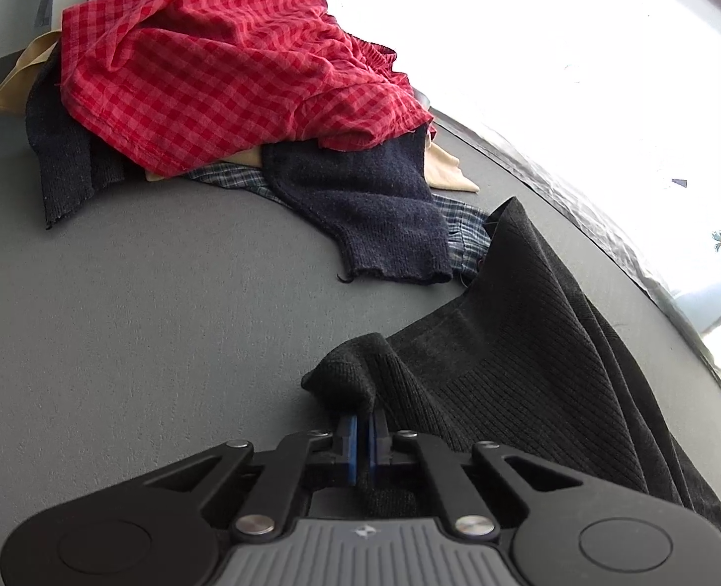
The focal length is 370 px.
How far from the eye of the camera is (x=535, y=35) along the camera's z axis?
15.54 inches

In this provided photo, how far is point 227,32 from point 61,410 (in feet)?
0.874

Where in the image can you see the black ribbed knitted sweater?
(539, 326)

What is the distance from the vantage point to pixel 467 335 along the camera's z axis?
0.740 feet

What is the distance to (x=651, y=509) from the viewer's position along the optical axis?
48mm

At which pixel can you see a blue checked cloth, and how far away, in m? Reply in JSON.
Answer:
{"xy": [465, 226], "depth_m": 0.324}

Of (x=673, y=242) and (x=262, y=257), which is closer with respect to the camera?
(x=262, y=257)

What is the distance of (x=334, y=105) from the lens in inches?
11.17

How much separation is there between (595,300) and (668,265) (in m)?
0.215

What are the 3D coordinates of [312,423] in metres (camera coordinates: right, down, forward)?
(-0.024, 0.062, 0.170)

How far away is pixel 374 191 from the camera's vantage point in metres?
0.307

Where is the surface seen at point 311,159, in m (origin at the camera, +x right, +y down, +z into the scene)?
(-0.040, -0.109, 0.288)

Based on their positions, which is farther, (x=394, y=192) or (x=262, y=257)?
(x=394, y=192)

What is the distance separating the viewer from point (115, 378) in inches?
5.96

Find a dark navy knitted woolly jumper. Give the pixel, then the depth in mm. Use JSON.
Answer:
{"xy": [365, 206], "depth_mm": 271}

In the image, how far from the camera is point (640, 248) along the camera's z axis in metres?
0.441

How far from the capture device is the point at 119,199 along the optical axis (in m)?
0.232

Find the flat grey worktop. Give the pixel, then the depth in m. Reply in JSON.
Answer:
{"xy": [141, 316], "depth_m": 0.179}

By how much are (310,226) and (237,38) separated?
0.526ft

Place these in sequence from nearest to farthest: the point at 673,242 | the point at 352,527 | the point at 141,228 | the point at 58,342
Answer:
the point at 352,527 < the point at 58,342 < the point at 141,228 < the point at 673,242

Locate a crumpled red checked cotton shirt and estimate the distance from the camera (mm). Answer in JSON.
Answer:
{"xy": [226, 67], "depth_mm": 224}

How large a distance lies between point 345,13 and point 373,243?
0.506 metres
